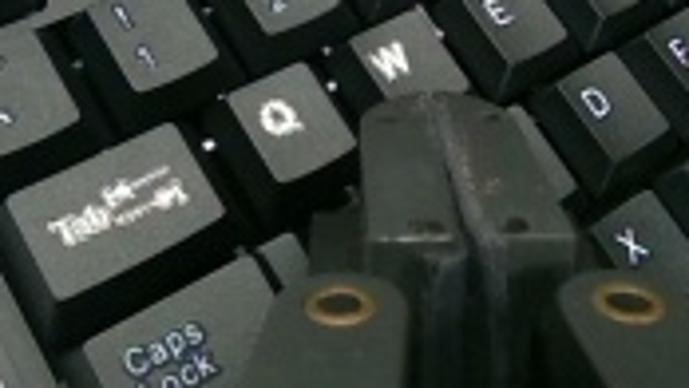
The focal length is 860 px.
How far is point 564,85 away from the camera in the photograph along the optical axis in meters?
0.121

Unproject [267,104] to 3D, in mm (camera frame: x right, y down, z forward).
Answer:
(-10, -12, 110)

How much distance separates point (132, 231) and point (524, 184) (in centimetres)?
4.6

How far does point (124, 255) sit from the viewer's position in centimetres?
10.0

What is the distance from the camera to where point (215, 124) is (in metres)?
0.111

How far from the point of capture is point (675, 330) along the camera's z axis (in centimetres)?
6.6

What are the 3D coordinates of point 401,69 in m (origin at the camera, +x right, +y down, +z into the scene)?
(0.008, -0.017, 0.116)

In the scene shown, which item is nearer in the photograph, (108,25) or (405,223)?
(405,223)

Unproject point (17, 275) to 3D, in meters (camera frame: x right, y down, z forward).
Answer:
(-0.037, 0.009, 0.100)

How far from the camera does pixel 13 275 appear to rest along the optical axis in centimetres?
10.0

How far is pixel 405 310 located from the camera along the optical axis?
6.9 centimetres

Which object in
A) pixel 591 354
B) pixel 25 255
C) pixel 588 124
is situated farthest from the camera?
pixel 588 124

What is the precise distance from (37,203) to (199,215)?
0.73 inches

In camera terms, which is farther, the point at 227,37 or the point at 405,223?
the point at 227,37

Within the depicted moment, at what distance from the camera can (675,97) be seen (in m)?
0.127

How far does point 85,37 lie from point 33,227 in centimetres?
2.7

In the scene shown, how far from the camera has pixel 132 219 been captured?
4.00 inches

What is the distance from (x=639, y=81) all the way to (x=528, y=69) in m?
0.020

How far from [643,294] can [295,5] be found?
0.212 feet

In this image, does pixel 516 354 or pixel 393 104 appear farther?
pixel 393 104

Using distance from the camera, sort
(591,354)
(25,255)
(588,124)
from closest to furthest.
(591,354)
(25,255)
(588,124)

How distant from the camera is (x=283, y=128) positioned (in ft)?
0.359
